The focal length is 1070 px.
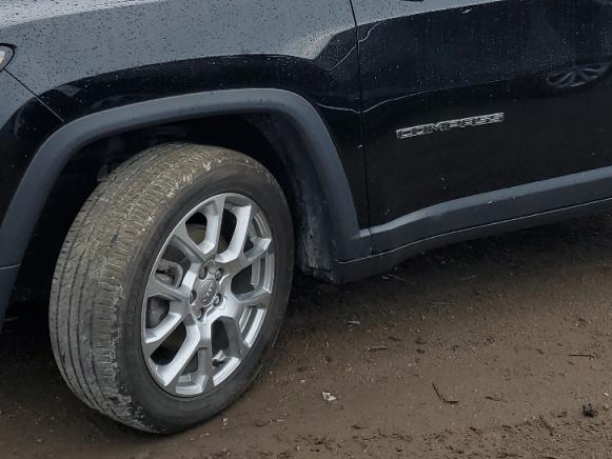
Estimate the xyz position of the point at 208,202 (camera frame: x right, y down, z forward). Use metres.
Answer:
(-0.26, -0.07, 2.91)

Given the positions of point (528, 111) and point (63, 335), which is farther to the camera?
point (528, 111)

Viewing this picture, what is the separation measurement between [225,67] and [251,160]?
0.28m

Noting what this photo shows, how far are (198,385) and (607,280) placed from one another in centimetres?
190

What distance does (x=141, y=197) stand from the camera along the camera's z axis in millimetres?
2792

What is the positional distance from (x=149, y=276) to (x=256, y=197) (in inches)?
15.3

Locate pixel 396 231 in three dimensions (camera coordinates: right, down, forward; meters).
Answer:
(0.28, 0.00, 3.29)

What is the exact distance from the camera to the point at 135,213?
277 cm

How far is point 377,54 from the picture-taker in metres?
3.10

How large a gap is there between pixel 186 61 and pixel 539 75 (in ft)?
4.00

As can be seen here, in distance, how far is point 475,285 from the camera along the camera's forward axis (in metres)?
4.15

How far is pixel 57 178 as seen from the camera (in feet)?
9.10

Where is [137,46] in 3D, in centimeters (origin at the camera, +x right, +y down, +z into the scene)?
(-44, -48, 277)

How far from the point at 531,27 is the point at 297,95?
877mm

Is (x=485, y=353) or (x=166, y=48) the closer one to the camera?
(x=166, y=48)

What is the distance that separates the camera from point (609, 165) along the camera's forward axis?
12.1 ft

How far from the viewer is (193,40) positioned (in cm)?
284

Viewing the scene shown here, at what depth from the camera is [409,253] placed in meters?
3.36

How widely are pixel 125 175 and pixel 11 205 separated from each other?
31cm

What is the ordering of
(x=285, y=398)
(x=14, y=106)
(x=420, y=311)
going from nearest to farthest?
(x=14, y=106) < (x=285, y=398) < (x=420, y=311)

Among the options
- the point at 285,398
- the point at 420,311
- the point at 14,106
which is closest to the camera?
the point at 14,106

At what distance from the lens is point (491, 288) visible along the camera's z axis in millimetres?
4126

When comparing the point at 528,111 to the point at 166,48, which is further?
the point at 528,111
